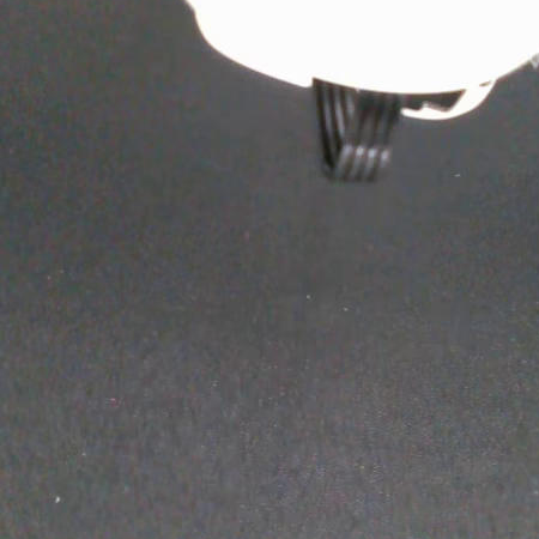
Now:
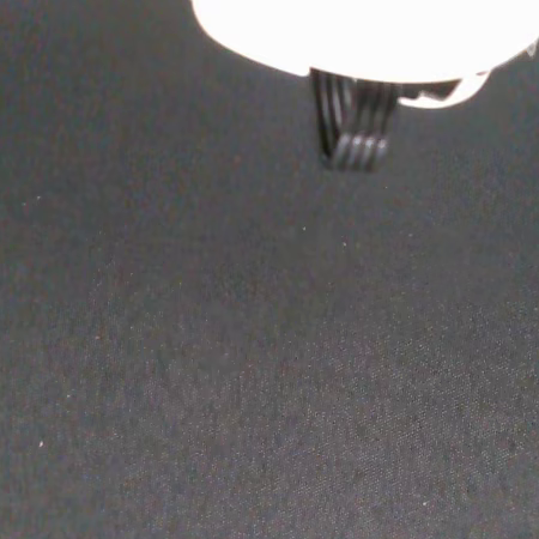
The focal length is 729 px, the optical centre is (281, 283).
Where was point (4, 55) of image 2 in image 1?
[35, 78]
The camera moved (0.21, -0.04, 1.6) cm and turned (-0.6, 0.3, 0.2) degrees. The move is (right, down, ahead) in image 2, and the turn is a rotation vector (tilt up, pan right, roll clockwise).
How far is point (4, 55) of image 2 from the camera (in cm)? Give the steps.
Same point in image 1: (35, 78)
Lens distortion: small
With the camera's turn undone = (35, 78) rotated by (0.6, -0.3, -0.2) degrees = (29, 70)
Shift in x = 29 - 4 = 25 px
Pixels from centre = 29 - 281 = -252 px
Depth = (focal length * move right - pixels from centre * move ahead) / shift = (729 * 0.21 - (-252) * 1.6) / 25 = (153.09 - (-403.2)) / 25 = 556.29 / 25 = 22.3 cm
